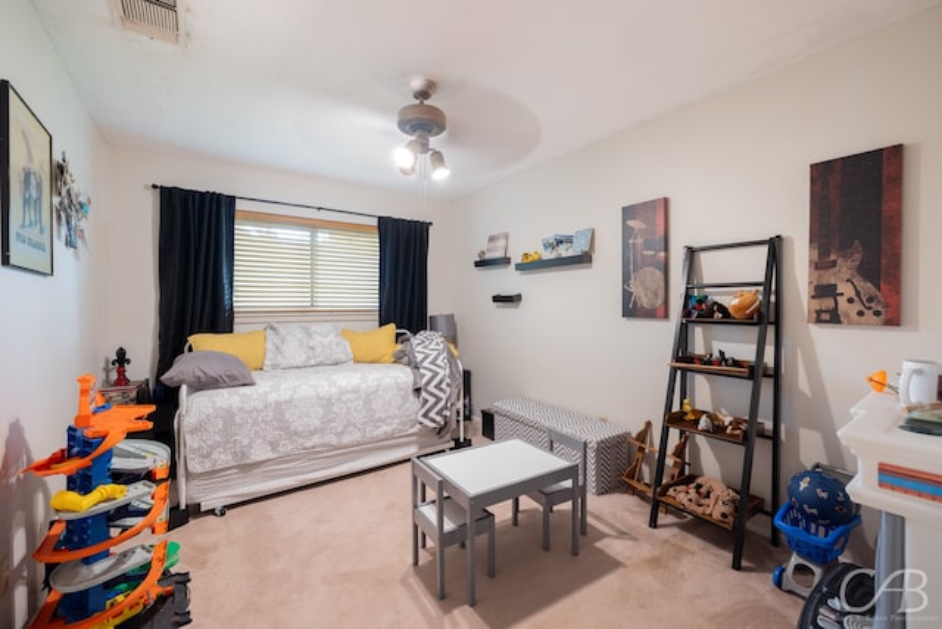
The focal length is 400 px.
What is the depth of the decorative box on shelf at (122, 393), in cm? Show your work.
Endpoints: (100, 394), (150, 387)
Actual span: about 33.8 cm
Span in the image = sqrt((150 - 100)^2 + (394 - 387)^2) = 50 px
Distance from the camera = focal length * actual span / span in the image = 400 * 33.8 / 50 = 270.4 cm
